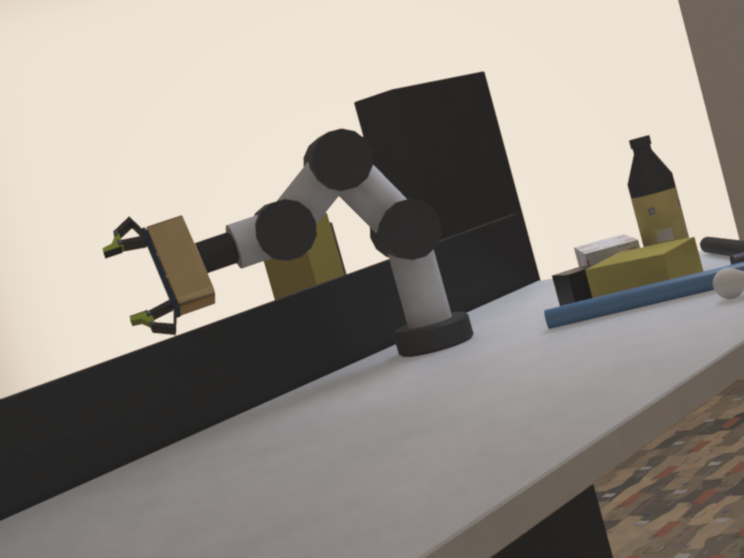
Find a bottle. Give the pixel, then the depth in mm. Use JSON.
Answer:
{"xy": [654, 196], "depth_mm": 1773}

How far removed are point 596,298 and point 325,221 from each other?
1341mm

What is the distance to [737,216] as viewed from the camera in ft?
21.337

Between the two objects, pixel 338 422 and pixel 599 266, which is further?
pixel 599 266

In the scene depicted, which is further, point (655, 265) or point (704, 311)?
point (655, 265)

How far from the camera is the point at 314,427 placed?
139.0cm

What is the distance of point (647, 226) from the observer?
178.7cm

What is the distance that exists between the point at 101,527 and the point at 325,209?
0.640 metres

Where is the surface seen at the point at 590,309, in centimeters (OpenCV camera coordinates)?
(27.1, 3.8, 158.8)

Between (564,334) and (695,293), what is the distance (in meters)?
0.170

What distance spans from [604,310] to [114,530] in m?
0.701

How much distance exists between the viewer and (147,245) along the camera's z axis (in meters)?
1.688

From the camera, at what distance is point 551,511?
3.086 feet

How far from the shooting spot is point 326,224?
286.8 cm

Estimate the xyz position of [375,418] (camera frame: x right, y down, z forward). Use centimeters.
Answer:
(0.4, 14.7, 134.2)

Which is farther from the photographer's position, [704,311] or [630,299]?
[630,299]

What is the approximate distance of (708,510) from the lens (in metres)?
2.839

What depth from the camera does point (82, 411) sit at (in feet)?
4.804
